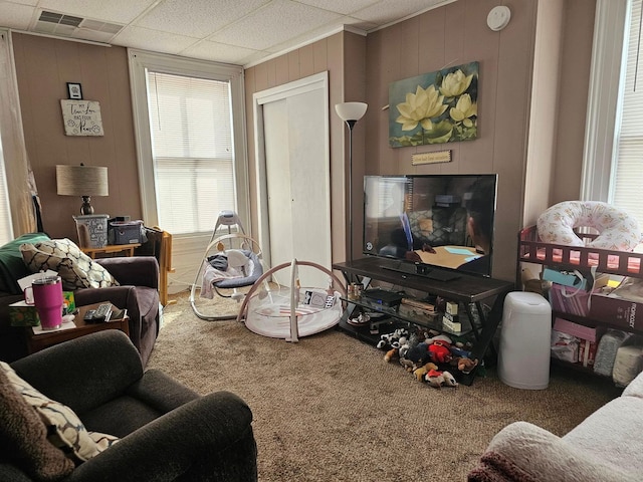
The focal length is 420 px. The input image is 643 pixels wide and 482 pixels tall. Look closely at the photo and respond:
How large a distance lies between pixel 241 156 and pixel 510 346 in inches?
136

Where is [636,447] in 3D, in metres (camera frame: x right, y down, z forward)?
(0.90, 0.59, 1.19)

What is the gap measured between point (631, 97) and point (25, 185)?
437 centimetres

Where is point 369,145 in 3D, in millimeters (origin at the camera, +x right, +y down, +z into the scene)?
(412, -828, 3602)

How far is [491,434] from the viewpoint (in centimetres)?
194

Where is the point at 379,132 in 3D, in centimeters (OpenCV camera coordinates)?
(49, -92, 352)

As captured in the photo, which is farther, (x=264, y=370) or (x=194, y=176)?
(x=194, y=176)

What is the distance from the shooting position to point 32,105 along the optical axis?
349cm

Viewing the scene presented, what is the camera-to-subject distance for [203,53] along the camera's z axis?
4.10m

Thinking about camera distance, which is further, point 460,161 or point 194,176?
point 194,176

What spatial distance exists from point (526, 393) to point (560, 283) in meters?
0.64

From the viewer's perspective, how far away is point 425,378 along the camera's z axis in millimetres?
2416

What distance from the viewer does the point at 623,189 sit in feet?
8.19

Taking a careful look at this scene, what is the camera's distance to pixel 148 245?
3.81m

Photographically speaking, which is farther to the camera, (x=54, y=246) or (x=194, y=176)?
(x=194, y=176)

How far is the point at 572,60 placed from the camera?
259cm

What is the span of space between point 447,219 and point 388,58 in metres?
1.53

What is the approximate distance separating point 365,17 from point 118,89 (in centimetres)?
235

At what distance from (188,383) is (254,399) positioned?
46cm

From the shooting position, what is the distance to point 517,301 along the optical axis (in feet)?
7.61

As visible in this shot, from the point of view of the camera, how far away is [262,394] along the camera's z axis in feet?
7.68

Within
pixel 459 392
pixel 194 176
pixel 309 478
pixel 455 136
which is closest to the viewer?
pixel 309 478

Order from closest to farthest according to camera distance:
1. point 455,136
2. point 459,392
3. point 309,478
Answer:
1. point 309,478
2. point 459,392
3. point 455,136
